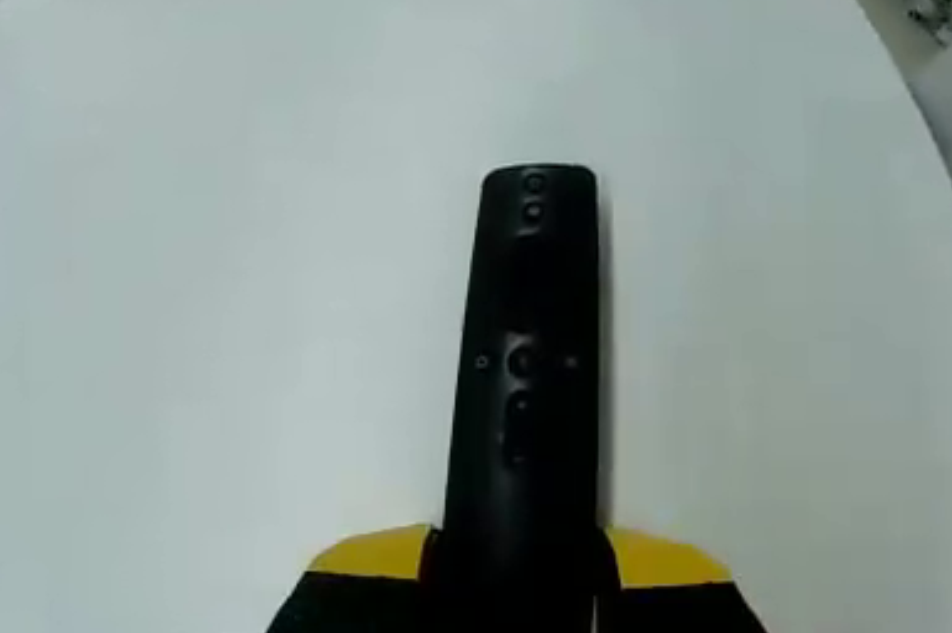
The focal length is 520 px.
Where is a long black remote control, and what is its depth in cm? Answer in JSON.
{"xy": [513, 560], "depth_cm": 9.9}
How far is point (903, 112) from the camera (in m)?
0.20
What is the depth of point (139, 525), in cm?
12.0
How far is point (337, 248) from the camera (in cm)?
17.0
